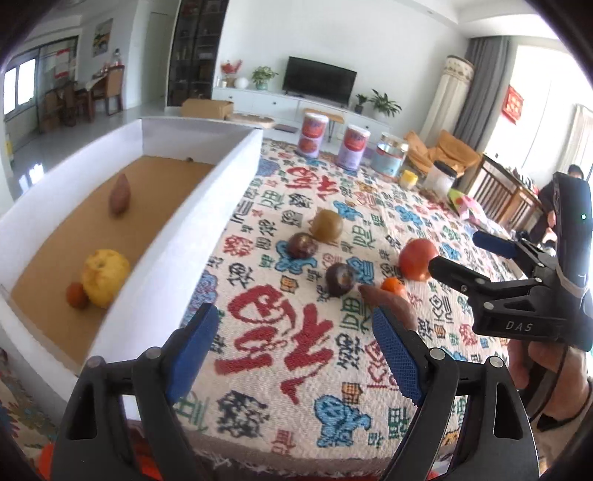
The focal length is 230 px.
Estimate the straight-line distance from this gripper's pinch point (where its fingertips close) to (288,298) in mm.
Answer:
136

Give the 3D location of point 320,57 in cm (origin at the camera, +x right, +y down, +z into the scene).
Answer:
(32.9, -234.7, 214.0)

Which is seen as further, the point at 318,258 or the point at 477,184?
the point at 477,184

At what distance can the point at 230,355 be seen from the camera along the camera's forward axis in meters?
0.20

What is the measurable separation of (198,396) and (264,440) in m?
0.07

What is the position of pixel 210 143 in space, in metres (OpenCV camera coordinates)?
(-0.174, -0.213, 0.424)

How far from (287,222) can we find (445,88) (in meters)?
3.02

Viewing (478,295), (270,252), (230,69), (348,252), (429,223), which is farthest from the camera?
(230,69)

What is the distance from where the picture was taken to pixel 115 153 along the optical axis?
0.34 metres

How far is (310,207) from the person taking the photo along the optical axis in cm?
41.3

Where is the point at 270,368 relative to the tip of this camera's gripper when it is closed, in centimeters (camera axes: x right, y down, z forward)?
(-2.2, 8.5, 6.8)

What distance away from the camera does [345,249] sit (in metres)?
0.35

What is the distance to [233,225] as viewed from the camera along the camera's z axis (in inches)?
13.24

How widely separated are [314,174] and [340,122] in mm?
2225

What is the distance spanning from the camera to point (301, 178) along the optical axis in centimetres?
49.3

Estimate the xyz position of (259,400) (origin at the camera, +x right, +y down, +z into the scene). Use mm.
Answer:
(-31, 142, 172)

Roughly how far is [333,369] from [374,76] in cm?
314.8

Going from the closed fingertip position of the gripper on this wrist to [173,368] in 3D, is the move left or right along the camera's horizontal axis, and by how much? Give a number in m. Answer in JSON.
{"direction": "left", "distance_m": 0.041}

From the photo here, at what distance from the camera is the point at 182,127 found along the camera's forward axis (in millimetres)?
400

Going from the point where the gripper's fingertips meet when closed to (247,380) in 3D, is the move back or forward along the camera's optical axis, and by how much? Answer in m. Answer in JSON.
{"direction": "forward", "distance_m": 0.054}

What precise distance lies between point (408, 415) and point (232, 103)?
3.15 m

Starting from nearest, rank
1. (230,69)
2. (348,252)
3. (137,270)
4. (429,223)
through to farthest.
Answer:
(137,270)
(348,252)
(429,223)
(230,69)

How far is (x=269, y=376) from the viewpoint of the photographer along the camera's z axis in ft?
0.63

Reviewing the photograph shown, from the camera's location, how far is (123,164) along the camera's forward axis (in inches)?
15.09

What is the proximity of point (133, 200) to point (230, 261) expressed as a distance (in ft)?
0.74

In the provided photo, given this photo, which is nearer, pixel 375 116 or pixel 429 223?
pixel 429 223

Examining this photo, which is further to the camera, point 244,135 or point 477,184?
point 477,184
